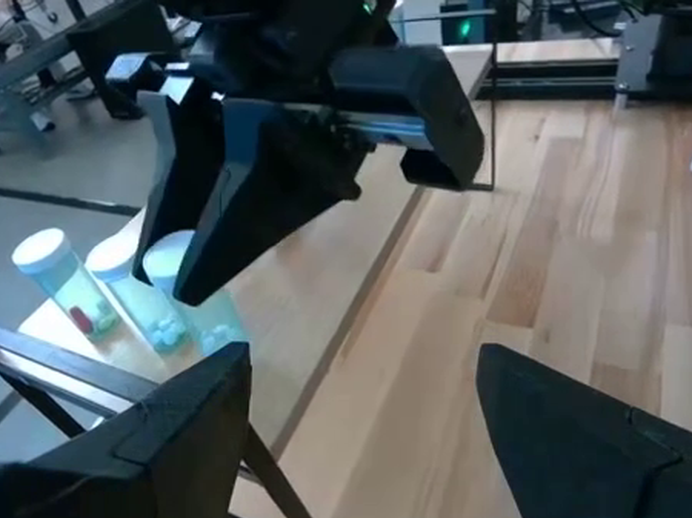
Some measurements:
What's the depth of the white cap seen at (43, 248) in this frame?
approx. 246 millimeters
Where's the white cap seen at (43, 248) relative to the claw, left or right?
left
